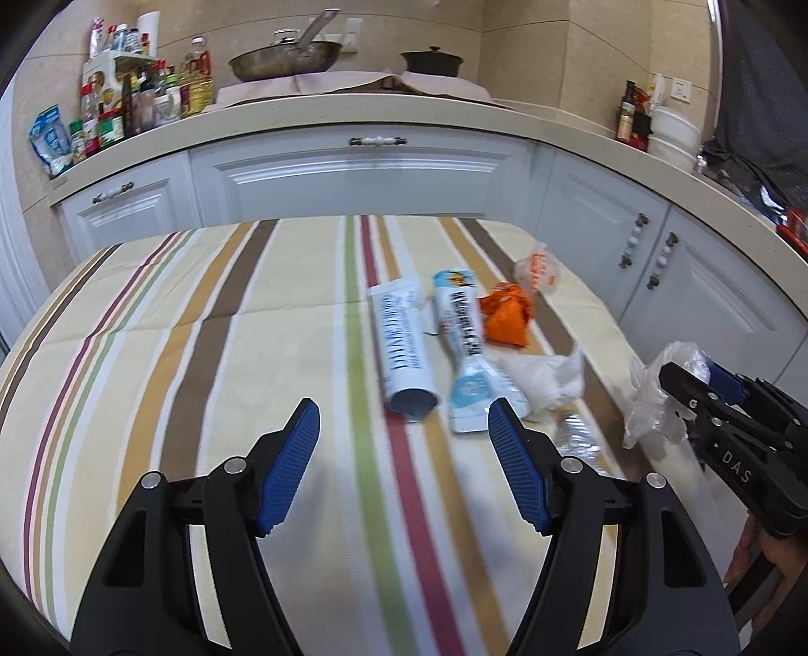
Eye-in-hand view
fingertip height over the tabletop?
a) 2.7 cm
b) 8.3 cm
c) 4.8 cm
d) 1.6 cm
c
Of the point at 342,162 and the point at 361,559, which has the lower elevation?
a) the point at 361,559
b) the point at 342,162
a
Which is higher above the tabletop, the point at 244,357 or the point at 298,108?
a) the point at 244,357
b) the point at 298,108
b
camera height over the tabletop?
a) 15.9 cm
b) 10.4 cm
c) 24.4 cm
a
